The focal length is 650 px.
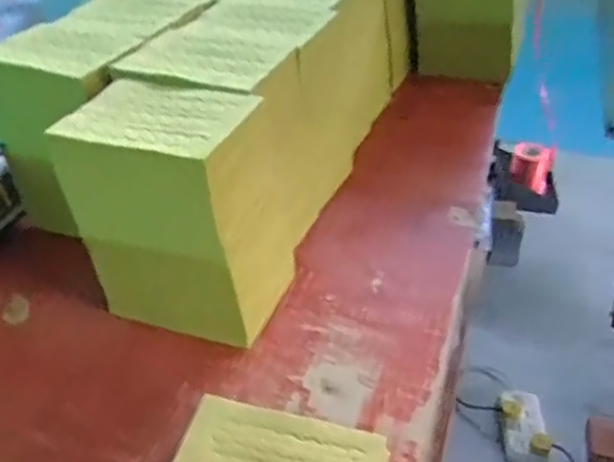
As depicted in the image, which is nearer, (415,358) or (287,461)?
(287,461)

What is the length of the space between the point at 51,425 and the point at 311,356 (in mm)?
239

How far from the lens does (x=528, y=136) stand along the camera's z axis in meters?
2.02

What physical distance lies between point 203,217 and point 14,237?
0.33 metres

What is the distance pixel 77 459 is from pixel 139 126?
283mm

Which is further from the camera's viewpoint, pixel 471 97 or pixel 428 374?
pixel 471 97

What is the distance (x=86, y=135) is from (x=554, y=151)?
1.91 metres

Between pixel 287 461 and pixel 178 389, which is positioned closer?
pixel 287 461

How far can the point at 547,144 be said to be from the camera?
2.11 m

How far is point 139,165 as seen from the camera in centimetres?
53.8

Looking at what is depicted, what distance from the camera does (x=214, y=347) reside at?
629mm

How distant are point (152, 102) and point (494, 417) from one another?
131.6cm

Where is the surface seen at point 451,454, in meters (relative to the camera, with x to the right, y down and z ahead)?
(0.338, 0.520, 1.515)

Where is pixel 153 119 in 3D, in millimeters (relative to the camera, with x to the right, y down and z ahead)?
(-134, -97, 567)

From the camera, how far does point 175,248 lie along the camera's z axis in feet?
1.92

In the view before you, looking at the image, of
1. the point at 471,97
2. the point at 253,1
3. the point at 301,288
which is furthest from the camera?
the point at 471,97

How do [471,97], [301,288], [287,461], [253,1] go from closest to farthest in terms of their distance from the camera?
[287,461], [301,288], [253,1], [471,97]

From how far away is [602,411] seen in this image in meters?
1.67

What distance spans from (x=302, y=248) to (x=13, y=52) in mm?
370

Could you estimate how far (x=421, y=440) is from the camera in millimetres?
541

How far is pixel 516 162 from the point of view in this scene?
79.82 inches

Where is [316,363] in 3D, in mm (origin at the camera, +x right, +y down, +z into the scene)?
(9, 125, 613)

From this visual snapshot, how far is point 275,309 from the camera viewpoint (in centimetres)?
67.0
